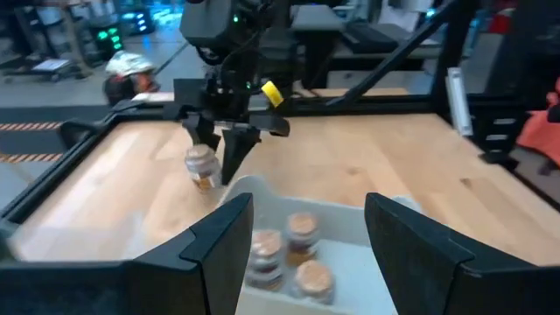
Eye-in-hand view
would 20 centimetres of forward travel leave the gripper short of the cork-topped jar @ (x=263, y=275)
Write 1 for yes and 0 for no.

0

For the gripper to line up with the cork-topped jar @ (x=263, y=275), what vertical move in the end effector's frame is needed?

Shift 13.3 centimetres down to line up.

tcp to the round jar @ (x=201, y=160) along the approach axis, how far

About 25.3 centimetres.

